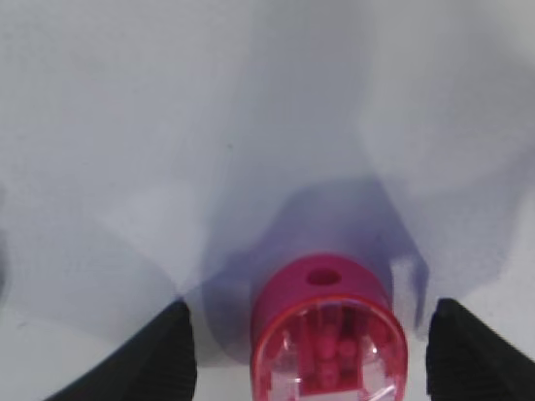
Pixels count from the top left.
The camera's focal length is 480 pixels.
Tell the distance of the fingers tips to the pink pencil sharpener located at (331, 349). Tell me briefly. Measured from the fingertips, the pink pencil sharpener located at (331, 349) is 1.4 centimeters away.
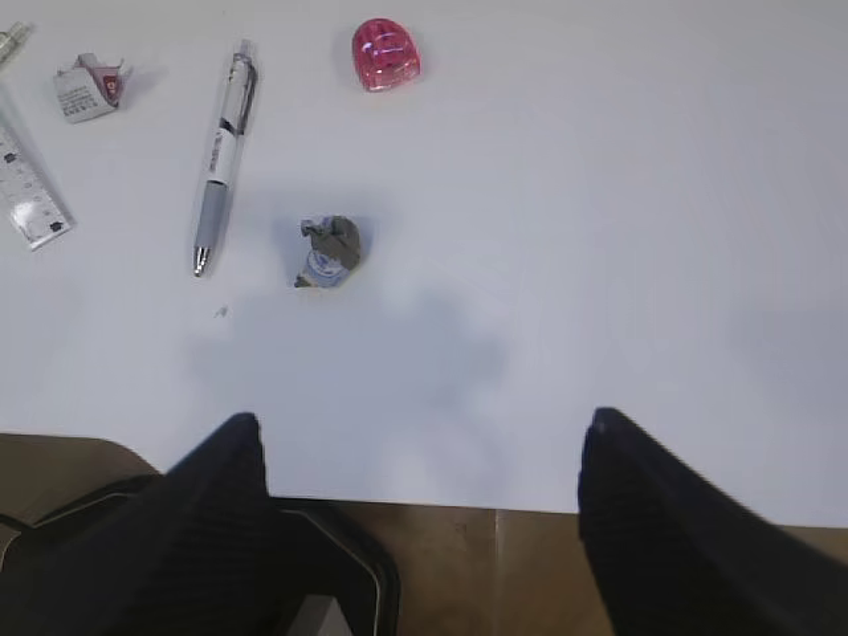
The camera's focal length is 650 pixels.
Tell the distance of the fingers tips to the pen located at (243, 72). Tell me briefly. Measured from the fingertips, the pen located at (243, 72) is 33.1 centimeters away.
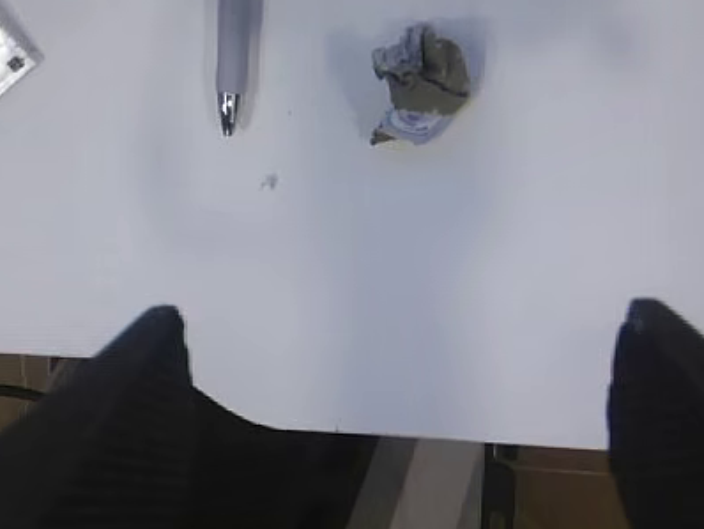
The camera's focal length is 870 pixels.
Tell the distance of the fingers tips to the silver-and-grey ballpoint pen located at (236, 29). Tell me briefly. Measured from the fingertips, the silver-and-grey ballpoint pen located at (236, 29) is 21.4 centimeters away.
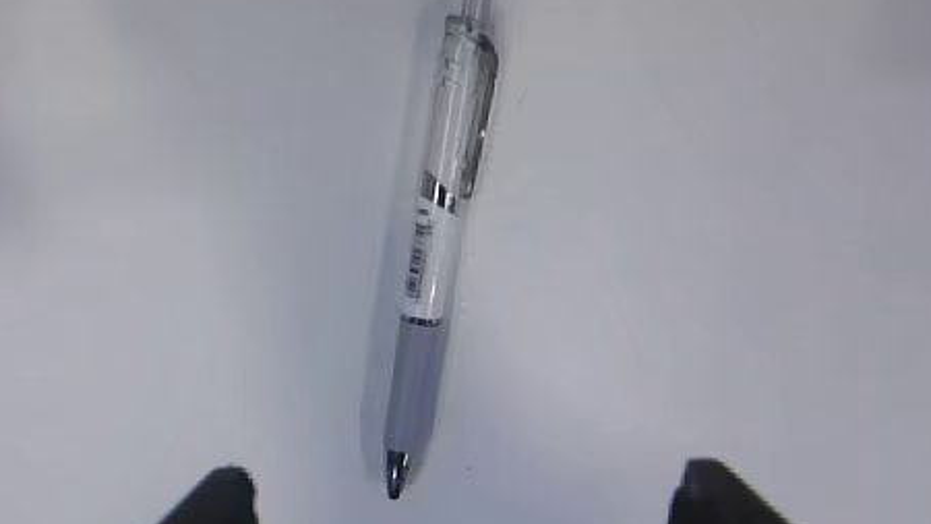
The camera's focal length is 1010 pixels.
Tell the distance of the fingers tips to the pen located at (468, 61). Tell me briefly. Measured from the fingertips, the pen located at (468, 61) is 17.3 centimeters away.
